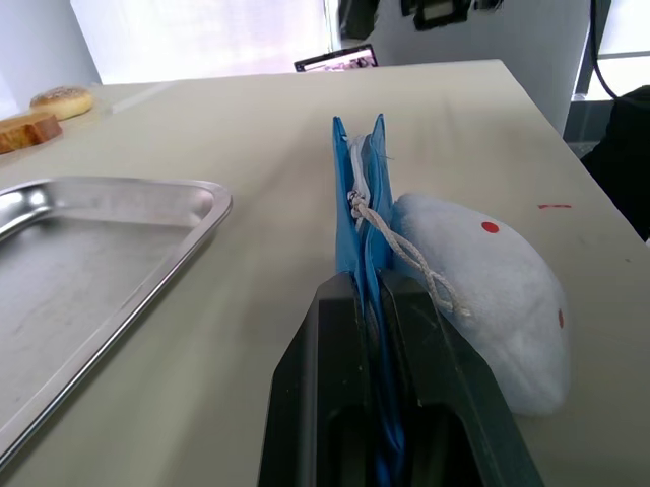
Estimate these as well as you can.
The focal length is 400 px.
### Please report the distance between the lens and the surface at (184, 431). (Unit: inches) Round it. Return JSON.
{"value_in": 6}

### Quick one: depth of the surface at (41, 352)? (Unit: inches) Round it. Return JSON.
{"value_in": 8}

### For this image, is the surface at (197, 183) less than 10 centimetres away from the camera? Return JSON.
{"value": false}

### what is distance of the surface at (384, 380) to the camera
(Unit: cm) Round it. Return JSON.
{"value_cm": 7}

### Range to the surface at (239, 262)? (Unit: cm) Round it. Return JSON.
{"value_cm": 25}

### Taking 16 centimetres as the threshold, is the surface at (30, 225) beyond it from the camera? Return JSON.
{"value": true}

